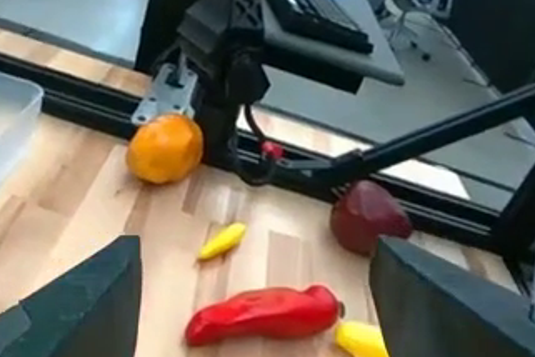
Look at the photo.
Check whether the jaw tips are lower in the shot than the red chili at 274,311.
no
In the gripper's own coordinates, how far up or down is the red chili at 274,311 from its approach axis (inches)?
7.2 in down
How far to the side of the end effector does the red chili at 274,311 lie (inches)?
1.4 in to the right
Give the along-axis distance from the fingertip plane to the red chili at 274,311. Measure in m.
0.242 m
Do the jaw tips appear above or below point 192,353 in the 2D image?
above
